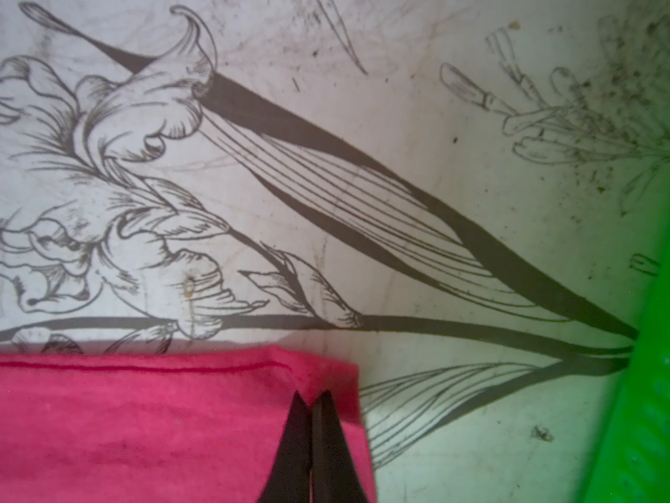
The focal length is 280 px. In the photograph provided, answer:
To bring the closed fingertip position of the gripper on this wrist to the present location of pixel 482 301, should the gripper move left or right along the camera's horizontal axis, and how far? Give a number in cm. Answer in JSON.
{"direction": "right", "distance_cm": 5.6}

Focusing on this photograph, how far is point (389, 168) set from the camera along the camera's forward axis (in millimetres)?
90

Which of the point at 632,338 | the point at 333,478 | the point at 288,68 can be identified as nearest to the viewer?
the point at 333,478

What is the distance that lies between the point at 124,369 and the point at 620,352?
169mm

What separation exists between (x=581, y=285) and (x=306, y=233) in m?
0.094

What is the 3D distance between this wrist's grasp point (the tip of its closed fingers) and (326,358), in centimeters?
1.6

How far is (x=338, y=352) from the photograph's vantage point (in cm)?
9.7

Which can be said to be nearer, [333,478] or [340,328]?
[333,478]

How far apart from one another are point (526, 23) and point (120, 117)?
12.4 centimetres

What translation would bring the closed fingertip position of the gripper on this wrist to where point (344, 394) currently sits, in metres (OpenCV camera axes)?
(0.009, -0.004, 0.002)

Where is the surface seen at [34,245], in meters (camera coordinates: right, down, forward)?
(-0.095, -0.002, 0.082)

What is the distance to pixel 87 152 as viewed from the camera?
0.080 m

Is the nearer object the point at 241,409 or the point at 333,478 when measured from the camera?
the point at 333,478

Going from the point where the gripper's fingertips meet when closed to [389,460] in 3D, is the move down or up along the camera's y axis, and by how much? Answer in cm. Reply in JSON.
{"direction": "down", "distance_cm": 2.1}

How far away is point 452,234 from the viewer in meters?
0.095

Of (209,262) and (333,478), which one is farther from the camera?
(209,262)

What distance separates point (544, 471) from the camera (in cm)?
11.1

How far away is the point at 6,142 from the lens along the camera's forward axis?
7.7 centimetres

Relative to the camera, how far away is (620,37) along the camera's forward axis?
0.091 meters

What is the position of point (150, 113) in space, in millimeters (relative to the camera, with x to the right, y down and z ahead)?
(-56, -39, 80)

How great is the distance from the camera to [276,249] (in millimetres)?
90

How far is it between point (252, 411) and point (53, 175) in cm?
9.4

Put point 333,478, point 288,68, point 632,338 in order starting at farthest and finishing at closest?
point 632,338
point 288,68
point 333,478

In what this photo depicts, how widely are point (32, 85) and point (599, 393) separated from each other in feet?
0.681

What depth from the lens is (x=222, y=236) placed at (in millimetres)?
88

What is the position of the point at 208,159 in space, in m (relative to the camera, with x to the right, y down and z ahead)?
(-0.039, -0.027, 0.084)
